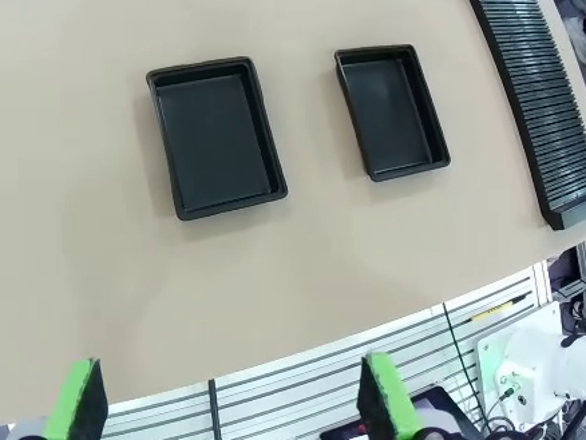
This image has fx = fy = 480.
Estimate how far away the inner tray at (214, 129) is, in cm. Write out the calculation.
Physical size ≈ 18.9 cm
Opposite edges: (201, 64), (233, 209)
Size in the image = sqrt((233 - 201)^2 + (209 - 64)^2) = 148 px
Distance = focal length * physical size / size in the image = 480 * 18.9 / 148 = 61.3 cm
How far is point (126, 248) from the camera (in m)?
0.571
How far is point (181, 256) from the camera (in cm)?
58.4
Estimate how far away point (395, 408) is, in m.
0.111
